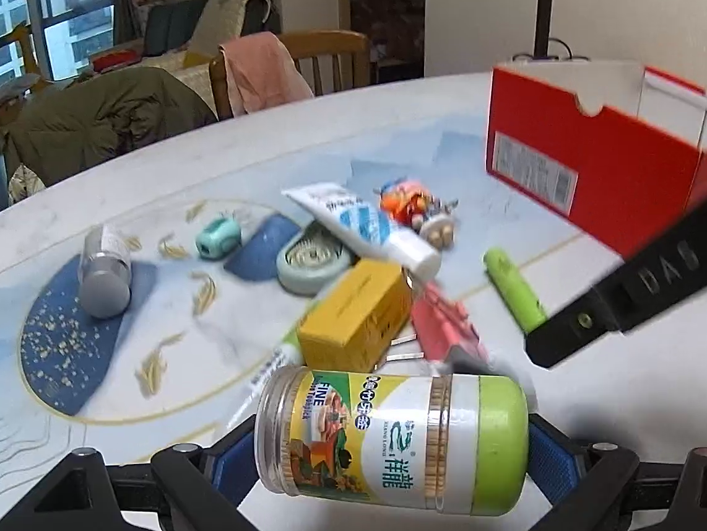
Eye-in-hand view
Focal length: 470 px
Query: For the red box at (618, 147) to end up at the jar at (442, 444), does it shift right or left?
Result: left
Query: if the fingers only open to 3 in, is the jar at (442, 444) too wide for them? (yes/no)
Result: no
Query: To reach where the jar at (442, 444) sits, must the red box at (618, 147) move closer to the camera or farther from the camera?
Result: closer
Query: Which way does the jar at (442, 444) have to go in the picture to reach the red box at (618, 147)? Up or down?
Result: up
